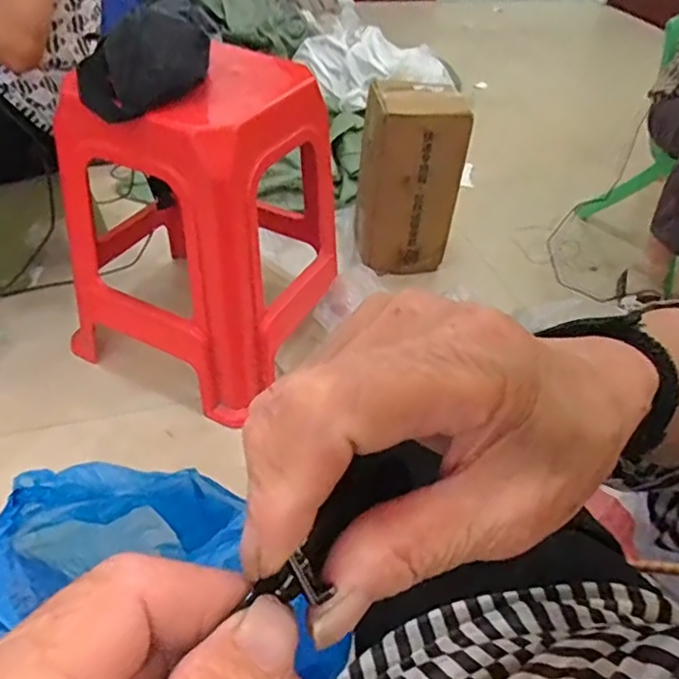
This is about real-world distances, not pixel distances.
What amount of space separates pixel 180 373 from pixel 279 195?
0.619 metres

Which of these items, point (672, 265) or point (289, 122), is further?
point (672, 265)

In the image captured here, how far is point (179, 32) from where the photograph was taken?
2.811 ft

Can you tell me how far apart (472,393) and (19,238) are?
1.284 meters

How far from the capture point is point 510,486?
0.151 meters

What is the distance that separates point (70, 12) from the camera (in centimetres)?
108.2

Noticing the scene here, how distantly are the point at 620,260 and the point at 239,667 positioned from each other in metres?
1.526

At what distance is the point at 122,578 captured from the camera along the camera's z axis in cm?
11.7

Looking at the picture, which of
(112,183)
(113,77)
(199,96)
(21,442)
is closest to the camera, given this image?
(113,77)

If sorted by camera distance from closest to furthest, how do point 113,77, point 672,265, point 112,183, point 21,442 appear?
point 113,77, point 21,442, point 672,265, point 112,183

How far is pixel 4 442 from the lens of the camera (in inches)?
39.99

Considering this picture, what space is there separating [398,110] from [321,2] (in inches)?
66.56

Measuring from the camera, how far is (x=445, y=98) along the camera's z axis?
1.192 m

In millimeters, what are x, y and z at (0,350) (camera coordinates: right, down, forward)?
(-625, 20, 1145)

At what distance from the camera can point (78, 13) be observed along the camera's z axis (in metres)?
1.095

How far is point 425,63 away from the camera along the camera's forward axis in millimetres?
1860

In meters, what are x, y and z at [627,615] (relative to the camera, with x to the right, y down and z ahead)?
(0.187, 0.179, 0.399)

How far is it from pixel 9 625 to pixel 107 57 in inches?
27.91

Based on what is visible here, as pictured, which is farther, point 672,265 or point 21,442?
point 672,265

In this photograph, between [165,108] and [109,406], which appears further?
[109,406]

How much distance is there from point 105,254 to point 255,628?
3.906 feet

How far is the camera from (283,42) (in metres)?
2.015

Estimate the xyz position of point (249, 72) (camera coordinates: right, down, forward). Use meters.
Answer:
(-0.137, -0.405, 0.941)
